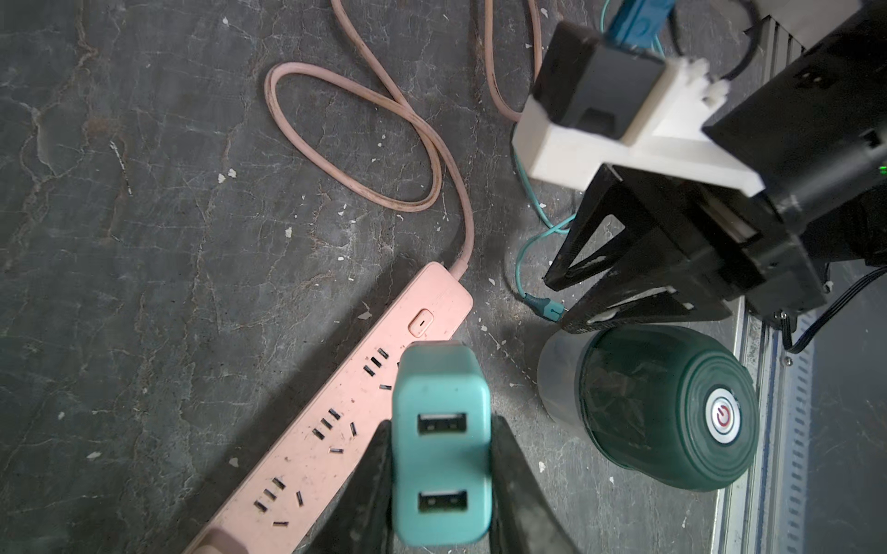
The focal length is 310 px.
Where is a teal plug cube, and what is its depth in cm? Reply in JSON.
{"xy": [441, 450], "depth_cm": 7.8}
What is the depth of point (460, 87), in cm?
27.3
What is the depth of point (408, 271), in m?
0.237
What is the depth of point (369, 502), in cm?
6.8
